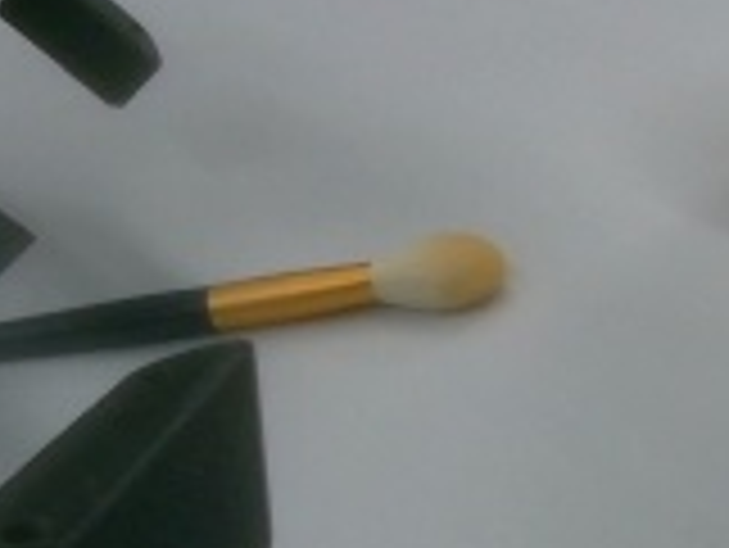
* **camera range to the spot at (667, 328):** 25 centimetres
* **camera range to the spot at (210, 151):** 36 centimetres
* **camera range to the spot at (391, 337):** 27 centimetres
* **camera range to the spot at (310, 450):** 24 centimetres
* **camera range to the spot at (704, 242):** 27 centimetres
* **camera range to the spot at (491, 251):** 27 centimetres
